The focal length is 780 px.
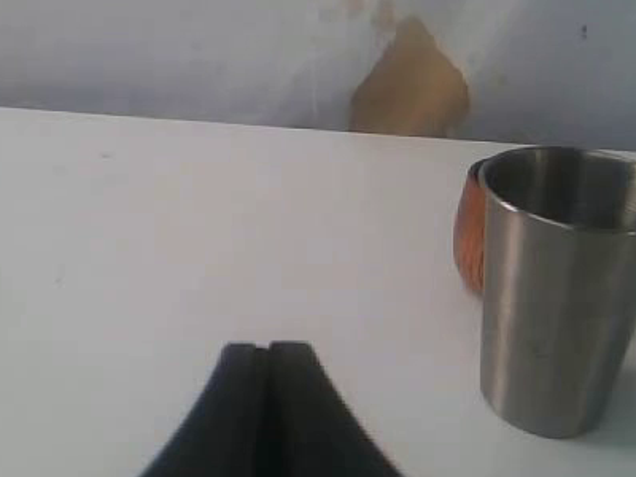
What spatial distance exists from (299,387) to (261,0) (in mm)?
626

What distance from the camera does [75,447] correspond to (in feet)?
1.173

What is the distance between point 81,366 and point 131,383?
0.100 feet

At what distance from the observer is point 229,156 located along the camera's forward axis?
0.652 m

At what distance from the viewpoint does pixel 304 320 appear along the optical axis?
456 mm

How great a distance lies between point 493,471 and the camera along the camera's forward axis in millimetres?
368

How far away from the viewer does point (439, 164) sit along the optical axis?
2.175 ft

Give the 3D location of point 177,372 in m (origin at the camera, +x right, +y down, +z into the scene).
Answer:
(-0.073, 0.069, 0.408)

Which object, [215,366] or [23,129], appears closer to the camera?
[215,366]

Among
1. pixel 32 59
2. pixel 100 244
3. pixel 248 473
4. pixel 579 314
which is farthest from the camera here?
pixel 32 59

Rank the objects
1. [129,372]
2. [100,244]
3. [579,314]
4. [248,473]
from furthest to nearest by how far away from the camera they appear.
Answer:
[100,244] → [129,372] → [579,314] → [248,473]

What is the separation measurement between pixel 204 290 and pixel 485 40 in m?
0.364

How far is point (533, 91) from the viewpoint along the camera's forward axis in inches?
27.86

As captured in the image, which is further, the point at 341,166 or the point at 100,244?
the point at 341,166

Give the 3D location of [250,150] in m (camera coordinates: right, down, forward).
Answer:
(-0.058, -0.076, 0.664)

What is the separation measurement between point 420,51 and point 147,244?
321 millimetres

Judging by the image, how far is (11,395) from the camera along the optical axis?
38.3cm

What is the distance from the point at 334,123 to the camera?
73.6 cm

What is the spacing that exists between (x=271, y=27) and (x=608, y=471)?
1.525ft

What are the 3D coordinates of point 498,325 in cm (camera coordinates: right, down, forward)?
(8.2, 3.9, 37.2)

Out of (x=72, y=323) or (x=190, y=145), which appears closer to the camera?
(x=72, y=323)

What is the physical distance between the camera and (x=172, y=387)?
398 millimetres

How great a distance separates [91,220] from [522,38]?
1.306ft
